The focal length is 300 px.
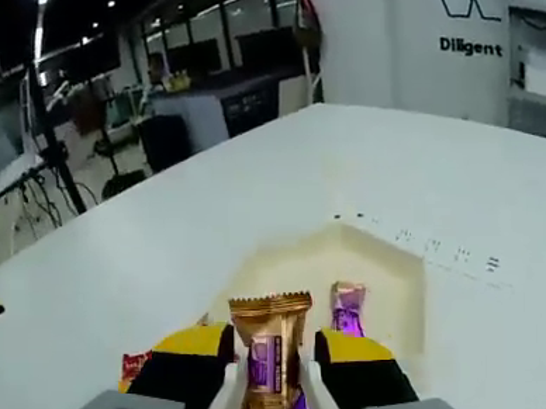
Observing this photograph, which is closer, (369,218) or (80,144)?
(369,218)

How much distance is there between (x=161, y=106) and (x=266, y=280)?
270.3 cm

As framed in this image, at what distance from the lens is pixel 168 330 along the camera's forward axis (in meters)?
0.297

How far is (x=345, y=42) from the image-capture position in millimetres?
2186

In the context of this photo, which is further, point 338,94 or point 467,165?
point 338,94

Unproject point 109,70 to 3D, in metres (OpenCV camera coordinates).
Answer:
(-1.479, -1.193, 2.186)

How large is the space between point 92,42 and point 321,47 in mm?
2095

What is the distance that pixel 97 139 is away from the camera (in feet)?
12.733

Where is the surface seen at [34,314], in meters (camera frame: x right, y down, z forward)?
(-0.363, 0.172, 0.322)

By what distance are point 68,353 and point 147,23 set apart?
6041 millimetres

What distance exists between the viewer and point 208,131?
2.325 m

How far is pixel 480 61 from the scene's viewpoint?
170.8cm

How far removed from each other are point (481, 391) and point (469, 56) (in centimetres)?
248.3

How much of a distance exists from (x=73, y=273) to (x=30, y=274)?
128 mm

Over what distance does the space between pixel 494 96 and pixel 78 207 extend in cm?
271.2

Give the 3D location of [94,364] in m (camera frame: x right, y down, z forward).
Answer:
(-0.199, 0.183, 0.255)

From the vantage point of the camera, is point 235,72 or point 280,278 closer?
point 280,278

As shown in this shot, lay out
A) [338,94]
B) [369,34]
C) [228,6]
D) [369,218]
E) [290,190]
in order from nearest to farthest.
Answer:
[369,218] < [290,190] < [369,34] < [338,94] < [228,6]

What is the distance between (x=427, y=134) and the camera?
671 mm

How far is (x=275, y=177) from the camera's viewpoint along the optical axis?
0.581 meters

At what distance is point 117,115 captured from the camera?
4.155 m

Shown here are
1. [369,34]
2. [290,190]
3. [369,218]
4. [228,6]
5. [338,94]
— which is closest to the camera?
[369,218]

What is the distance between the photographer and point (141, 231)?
48.8cm
